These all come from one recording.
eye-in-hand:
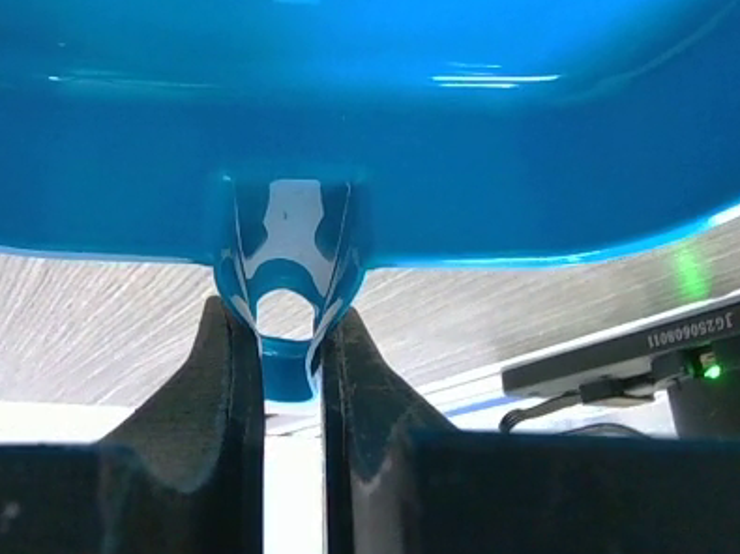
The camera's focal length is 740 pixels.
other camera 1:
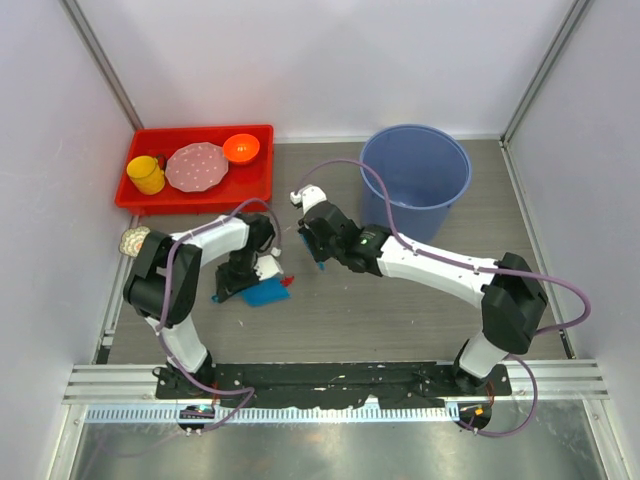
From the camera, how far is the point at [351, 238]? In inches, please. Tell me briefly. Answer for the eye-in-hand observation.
Maybe 3.8 in.

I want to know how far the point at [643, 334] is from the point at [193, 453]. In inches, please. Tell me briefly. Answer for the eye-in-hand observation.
roughly 9.8 in

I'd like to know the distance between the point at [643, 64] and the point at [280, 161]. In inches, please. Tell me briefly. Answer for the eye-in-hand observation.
Roughly 1.9 in in a straight line.

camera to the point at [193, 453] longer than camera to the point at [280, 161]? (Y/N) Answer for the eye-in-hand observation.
N

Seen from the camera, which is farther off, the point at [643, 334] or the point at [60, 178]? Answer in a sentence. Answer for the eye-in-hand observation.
The point at [643, 334] sits farther back.

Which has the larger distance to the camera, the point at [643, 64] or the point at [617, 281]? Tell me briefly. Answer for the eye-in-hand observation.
Probably the point at [617, 281].

